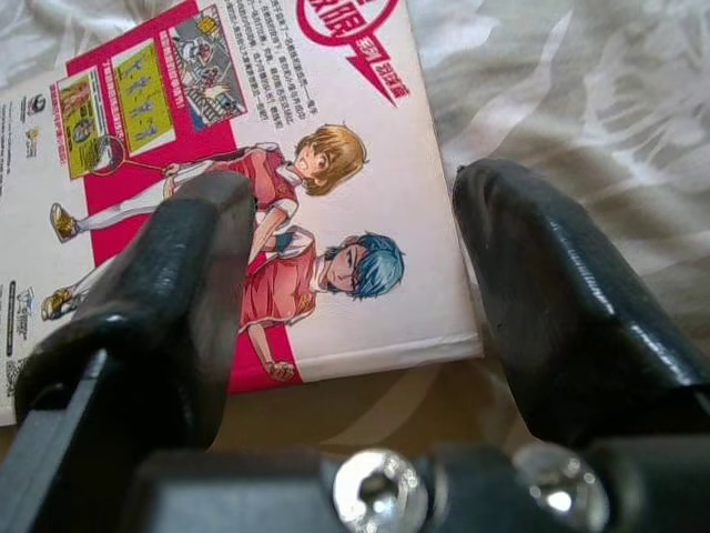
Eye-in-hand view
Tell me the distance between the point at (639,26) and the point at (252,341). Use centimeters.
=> Straight line: 13.8 cm.
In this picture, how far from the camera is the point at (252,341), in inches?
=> The camera is 4.8 in from the point at (252,341).
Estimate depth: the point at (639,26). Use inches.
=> The depth is 4.8 in.
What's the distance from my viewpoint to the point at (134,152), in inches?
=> That's 6.4 in.
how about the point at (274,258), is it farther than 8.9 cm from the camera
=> Yes.
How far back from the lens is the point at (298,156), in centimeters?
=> The depth is 13.6 cm.
